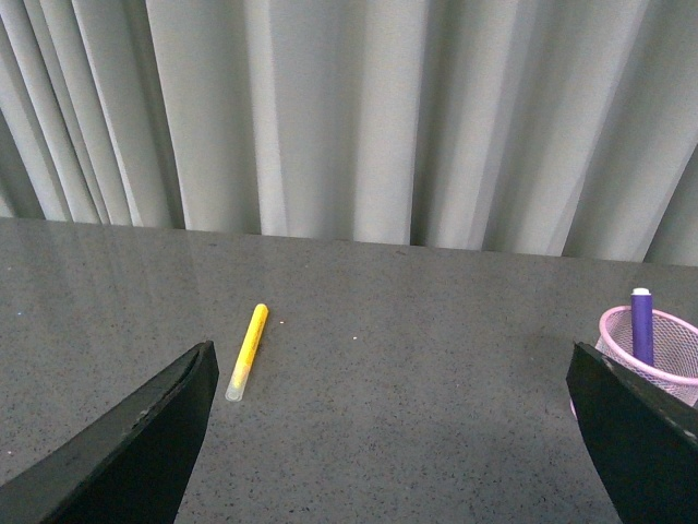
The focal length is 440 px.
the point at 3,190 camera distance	68.8 cm
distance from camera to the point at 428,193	65.7 cm
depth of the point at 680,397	32.9 cm
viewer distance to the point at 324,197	65.1 cm
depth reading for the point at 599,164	61.3 cm
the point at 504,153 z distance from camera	60.6 cm
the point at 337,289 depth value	56.2 cm
